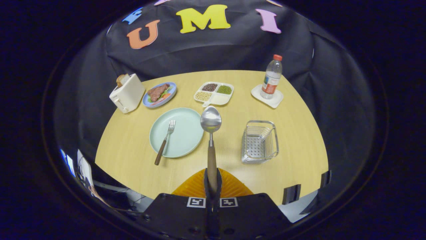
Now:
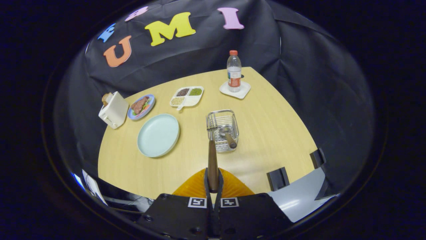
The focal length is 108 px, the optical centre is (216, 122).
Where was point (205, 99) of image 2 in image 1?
[234, 100]
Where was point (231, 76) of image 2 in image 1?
[268, 82]
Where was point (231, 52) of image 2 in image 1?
[275, 56]
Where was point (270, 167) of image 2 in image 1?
[288, 183]
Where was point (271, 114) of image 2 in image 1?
[298, 129]
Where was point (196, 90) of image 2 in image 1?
[225, 88]
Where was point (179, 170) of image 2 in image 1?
hidden
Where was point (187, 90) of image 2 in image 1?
[215, 85]
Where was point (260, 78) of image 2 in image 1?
[291, 88]
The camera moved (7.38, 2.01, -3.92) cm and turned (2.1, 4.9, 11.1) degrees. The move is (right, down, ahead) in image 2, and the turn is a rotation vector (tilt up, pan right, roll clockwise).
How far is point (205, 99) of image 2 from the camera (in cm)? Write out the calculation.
In image 1: (234, 100)
Lens distortion: too large to triangulate
Estimated depth ~ 49.9 cm
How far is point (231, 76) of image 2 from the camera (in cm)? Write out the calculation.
In image 1: (268, 82)
Lens distortion: too large to triangulate
Estimated depth ~ 42.2 cm
